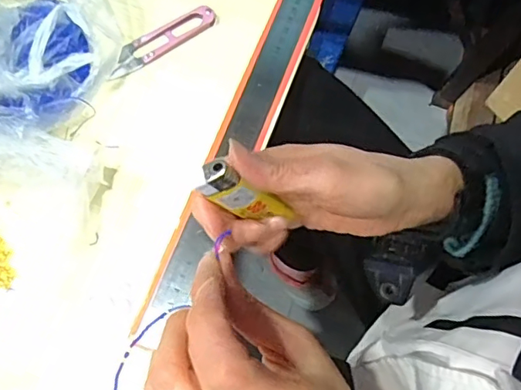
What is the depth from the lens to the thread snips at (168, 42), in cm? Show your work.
Edge pixels: (110, 73), (215, 15)
True size across the view: about 9.7 cm
Apparent size = sqrt((215 - 110)^2 + (73 - 15)^2) = 120 px
Focal length: about 520 px
Depth = focal length * true size / apparent size = 520 * 9.7 / 120 = 42.0 cm
